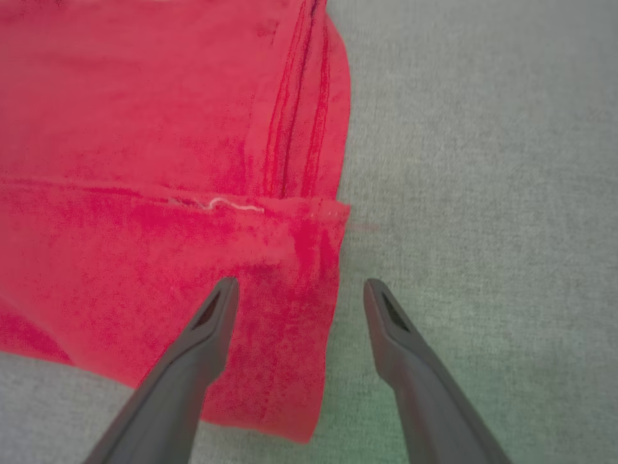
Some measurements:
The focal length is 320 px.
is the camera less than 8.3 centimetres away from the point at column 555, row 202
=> No.
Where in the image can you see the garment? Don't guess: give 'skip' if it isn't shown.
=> column 79, row 162
